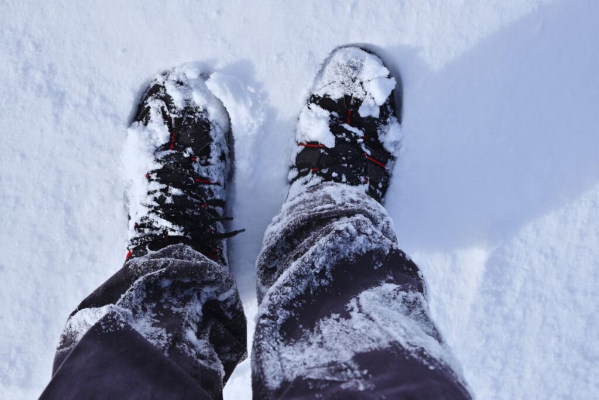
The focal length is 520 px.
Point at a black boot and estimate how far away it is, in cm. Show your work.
Location: (179, 166)
Edge pixels: (177, 242), (179, 67)
Apparent size = sqrt((179 - 177)^2 + (242 - 67)^2) = 175 px
Physical size: about 19.0 cm
Depth = focal length * physical size / apparent size = 520 * 19.0 / 175 = 56.5 cm
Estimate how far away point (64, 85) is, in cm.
56.6
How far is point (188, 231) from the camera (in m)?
0.545
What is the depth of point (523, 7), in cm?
55.0
